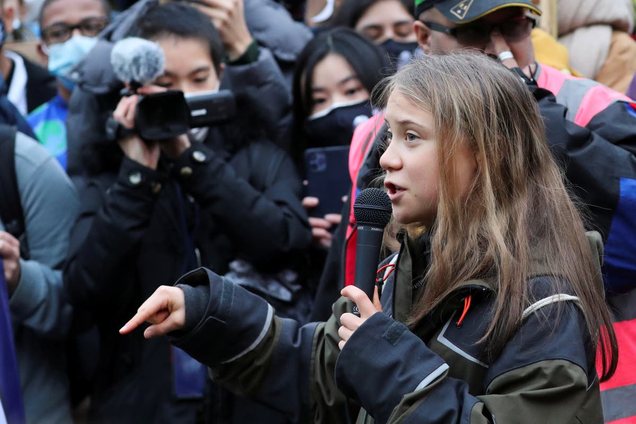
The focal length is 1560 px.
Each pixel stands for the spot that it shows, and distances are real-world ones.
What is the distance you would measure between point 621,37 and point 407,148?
331cm

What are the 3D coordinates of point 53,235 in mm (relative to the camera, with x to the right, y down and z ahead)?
(-1039, 93, 6121)

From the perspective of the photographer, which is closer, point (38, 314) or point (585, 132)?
point (585, 132)

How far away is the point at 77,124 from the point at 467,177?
3.53m

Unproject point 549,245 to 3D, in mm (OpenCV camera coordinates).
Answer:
(488, 70, 3287)

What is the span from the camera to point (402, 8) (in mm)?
7363

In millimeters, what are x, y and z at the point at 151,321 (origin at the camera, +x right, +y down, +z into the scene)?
(-357, 236, 3344)

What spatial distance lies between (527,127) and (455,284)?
1.58 feet

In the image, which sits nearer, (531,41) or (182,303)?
(182,303)

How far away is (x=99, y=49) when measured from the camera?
6684 millimetres

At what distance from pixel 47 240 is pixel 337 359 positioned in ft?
10.5

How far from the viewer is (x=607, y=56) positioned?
6410mm

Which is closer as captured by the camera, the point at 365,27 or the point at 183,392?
the point at 183,392

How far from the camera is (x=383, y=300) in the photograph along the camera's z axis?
3.80 metres

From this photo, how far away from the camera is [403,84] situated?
349 centimetres

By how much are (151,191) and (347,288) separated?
2726 millimetres

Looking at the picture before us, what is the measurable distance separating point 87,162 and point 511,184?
3351mm

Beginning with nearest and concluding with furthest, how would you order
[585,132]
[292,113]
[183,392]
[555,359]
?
1. [555,359]
2. [585,132]
3. [183,392]
4. [292,113]

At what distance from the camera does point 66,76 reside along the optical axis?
24.7 ft

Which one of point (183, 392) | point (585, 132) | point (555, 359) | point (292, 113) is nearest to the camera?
point (555, 359)

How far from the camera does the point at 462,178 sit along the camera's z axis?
3.35 metres

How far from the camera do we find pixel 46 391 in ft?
19.2

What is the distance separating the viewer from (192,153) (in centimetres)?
585
